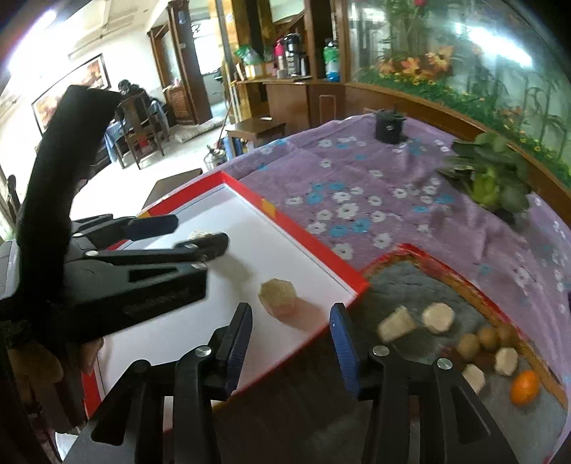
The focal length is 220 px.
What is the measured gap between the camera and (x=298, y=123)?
1.36 metres

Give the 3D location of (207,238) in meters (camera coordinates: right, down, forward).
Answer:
(-0.055, -0.011, 0.144)

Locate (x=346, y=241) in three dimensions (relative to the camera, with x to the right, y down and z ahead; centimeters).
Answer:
(6.2, -1.3, 22.7)

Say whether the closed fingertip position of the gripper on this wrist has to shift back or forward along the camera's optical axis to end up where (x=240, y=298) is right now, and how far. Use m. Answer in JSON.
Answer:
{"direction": "forward", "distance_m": 0.057}

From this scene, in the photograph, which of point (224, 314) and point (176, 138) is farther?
point (176, 138)

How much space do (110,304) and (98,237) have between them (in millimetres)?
90

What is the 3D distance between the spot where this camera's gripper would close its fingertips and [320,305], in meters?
0.05

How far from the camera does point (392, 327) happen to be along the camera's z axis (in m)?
0.14

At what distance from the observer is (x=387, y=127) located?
13.72 inches

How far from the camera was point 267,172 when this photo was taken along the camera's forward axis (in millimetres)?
327

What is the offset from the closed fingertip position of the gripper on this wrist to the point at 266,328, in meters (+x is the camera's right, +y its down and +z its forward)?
(-0.018, 0.022, 0.037)

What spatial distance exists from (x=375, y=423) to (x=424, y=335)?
137 millimetres

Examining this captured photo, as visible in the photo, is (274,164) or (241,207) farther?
(274,164)

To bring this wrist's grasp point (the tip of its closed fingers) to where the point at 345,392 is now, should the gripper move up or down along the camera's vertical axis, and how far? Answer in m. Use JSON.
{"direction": "down", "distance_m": 0.063}

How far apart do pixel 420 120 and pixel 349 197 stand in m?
1.08

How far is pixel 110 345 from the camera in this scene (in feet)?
0.52

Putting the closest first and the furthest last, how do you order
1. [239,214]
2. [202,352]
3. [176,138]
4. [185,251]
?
1. [202,352]
2. [185,251]
3. [239,214]
4. [176,138]

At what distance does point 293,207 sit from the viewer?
268mm

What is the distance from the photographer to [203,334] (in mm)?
166

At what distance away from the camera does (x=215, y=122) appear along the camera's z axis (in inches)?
108.61

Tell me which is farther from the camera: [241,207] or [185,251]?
[241,207]

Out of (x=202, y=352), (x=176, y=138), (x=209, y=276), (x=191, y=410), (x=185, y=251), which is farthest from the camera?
(x=176, y=138)

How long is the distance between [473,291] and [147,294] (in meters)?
0.25

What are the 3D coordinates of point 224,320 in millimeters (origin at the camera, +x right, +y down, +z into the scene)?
(-53, 56, 173)

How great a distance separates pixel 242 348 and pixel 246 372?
2.82 inches

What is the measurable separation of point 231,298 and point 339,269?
0.10 meters

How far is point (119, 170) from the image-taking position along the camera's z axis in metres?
2.46
